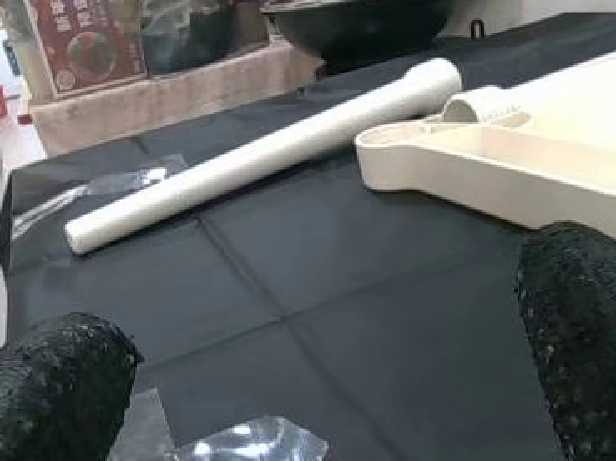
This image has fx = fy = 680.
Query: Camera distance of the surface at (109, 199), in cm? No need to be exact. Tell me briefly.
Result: The surface at (109, 199) lies at roughly 59 cm from the camera.
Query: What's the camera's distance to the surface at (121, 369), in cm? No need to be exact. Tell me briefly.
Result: Seen from the camera, the surface at (121, 369) lies at a depth of 10 cm.
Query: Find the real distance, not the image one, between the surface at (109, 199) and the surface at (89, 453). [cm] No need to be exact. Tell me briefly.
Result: Straight-line distance, the surface at (109, 199) to the surface at (89, 453): 54 cm.
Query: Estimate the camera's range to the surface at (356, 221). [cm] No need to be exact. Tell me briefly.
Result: From the lens, the surface at (356, 221) is about 47 cm away.
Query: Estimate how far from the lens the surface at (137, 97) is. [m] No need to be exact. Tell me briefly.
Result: In this image, the depth of the surface at (137, 97) is roughly 1.30 m.
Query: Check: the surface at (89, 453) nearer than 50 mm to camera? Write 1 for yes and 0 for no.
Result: 0
